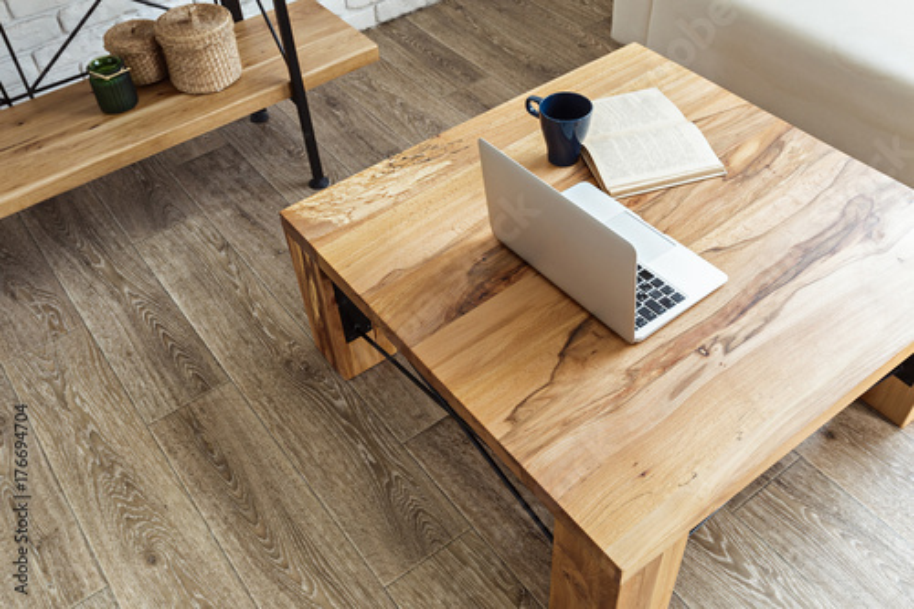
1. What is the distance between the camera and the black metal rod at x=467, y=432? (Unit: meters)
About 1.831 m
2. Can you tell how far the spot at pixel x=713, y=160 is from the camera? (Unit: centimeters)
About 191.9 cm
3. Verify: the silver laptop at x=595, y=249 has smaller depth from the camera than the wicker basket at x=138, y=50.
Yes
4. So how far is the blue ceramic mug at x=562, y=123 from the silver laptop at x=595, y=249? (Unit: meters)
About 0.302 m
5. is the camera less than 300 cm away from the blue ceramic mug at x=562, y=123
Yes
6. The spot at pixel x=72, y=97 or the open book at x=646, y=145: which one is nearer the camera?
The open book at x=646, y=145
